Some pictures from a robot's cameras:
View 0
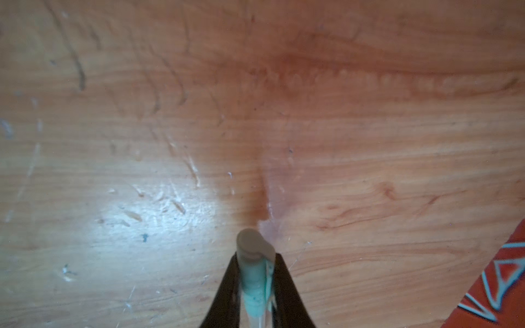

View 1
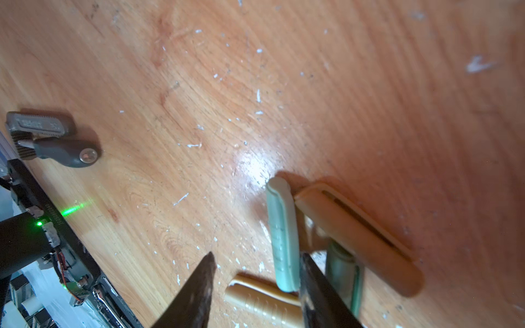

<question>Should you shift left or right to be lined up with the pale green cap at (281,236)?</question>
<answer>right</answer>
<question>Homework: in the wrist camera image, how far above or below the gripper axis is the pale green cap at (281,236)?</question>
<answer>1.4 cm up</answer>
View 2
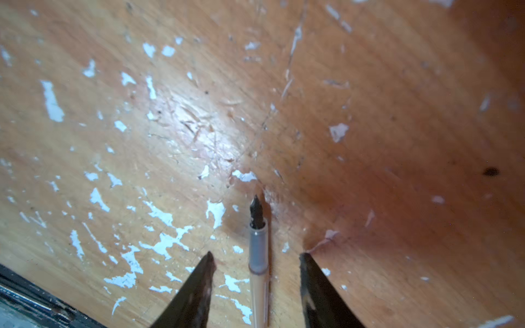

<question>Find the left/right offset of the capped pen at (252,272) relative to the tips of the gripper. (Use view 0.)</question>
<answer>0.1 cm to the left</answer>
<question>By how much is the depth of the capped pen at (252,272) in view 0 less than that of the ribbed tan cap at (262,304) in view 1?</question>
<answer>3.6 cm</answer>
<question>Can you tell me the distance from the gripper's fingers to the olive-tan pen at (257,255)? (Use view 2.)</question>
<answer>~0.4 cm</answer>
